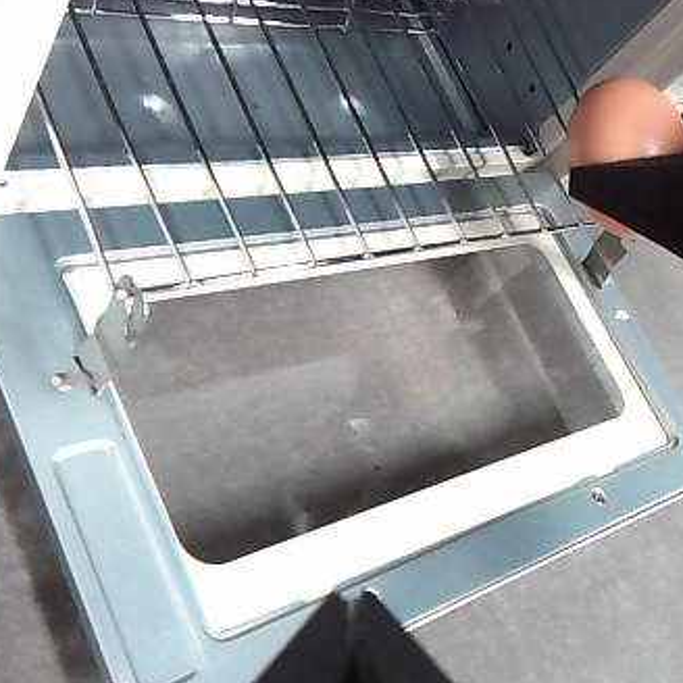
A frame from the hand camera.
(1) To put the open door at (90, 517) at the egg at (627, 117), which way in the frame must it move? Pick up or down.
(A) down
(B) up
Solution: B
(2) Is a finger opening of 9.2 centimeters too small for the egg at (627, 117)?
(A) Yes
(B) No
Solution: B
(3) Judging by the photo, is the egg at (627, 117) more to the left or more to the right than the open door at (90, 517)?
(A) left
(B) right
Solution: B
